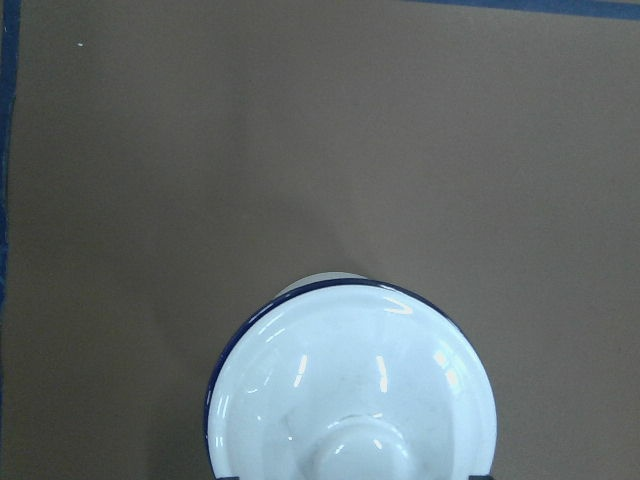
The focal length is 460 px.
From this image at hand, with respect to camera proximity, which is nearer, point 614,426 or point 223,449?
point 223,449

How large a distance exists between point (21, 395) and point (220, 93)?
0.212 metres

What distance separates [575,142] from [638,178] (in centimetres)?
4.5

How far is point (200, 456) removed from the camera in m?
0.275

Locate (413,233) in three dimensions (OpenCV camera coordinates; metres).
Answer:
(0.055, -0.005, 0.275)

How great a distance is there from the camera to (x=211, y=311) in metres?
0.273

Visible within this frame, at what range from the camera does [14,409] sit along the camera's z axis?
0.271 metres

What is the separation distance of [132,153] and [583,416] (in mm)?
312

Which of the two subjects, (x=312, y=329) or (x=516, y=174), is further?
(x=516, y=174)

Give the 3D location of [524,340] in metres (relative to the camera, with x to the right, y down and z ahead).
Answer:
(0.123, 0.059, 0.279)

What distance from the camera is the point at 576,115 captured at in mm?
275

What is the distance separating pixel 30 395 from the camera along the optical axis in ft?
0.890

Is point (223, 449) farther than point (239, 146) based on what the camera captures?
No

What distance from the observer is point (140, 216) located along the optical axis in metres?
0.270

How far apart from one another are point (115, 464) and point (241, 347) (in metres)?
0.172

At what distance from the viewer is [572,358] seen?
0.920 feet

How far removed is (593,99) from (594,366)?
0.160m

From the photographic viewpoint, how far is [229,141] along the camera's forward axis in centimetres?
27.0

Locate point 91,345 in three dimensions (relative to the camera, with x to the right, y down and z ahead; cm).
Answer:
(-13.4, 6.1, 27.2)

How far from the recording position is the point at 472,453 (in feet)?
0.531

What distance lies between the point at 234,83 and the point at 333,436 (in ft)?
0.662
